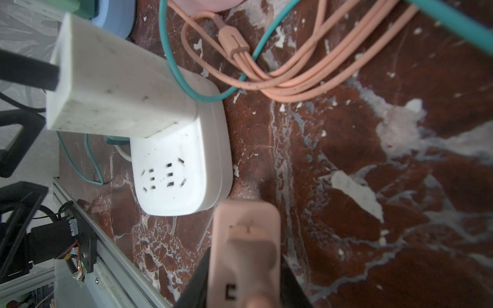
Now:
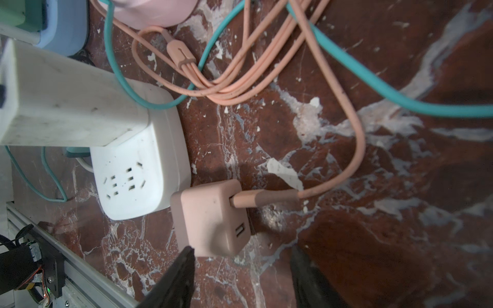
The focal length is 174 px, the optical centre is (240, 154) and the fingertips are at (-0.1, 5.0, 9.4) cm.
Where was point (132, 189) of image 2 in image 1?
[170, 186]
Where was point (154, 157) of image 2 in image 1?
[198, 155]
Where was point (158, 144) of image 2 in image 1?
[204, 141]
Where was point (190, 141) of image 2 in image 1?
[235, 140]
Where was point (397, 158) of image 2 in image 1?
out of view
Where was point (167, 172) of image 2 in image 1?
[210, 173]
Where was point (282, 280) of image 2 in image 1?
out of view
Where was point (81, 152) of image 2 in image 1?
[120, 140]
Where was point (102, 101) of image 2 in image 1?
[153, 89]
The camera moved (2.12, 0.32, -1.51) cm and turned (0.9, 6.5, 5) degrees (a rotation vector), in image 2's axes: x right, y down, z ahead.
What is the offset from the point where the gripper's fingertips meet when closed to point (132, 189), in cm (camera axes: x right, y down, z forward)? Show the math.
Same point in image 1: (170, 186)
Lens distortion: small
Corrected for the turn = (170, 186) rotated by (-0.9, -6.5, -5) degrees = (149, 198)
Disparity in x = 149 − 132 = 17 px
Pixels from centre = 149 − 240 = -91 px
Depth = (focal length × move right − pixels from centre × move ahead) / disparity = (174 × 2.12 − (-91) × (-1.51)) / 17 = (368.88 − 137.41) / 17 = 231.47 / 17 = 13.6 cm
Right of the camera = (x − centre x) × depth / focal length = (132 − 240) × 13.6 / 174 = -8.4 cm
Down from the camera = (y − centre y) × depth / focal length = (189 − 154) × 13.6 / 174 = 2.7 cm
From the fingertips = (right, down, depth) − fingertips = (-8.4, 2.7, 13.6) − (-0.1, 5.0, 9.4) = (-8.3, -2.3, 4.2) cm
Is that point where the fingertips would close? no
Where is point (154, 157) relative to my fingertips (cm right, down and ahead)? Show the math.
Same point in image 1: (198, 155)
Lens distortion: small
Corrected for the turn = (198, 155) rotated by (-0.9, -6.5, -5) degrees = (177, 162)
Disparity in x = 177 − 154 = 23 px
Pixels from centre = 177 − 240 = -63 px
Depth = (focal length × move right − pixels from centre × move ahead) / disparity = (174 × 2.12 − (-63) × (-1.51)) / 23 = (368.88 − 95.13) / 23 = 273.75 / 23 = 11.9 cm
Right of the camera = (x − centre x) × depth / focal length = (154 − 240) × 11.9 / 174 = -5.9 cm
Down from the camera = (y − centre y) × depth / focal length = (157 − 154) × 11.9 / 174 = 0.2 cm
From the fingertips = (right, down, depth) − fingertips = (-5.9, 0.2, 11.9) − (-0.1, 5.0, 9.4) = (-5.8, -4.8, 2.5) cm
Is that point where the fingertips would close? no
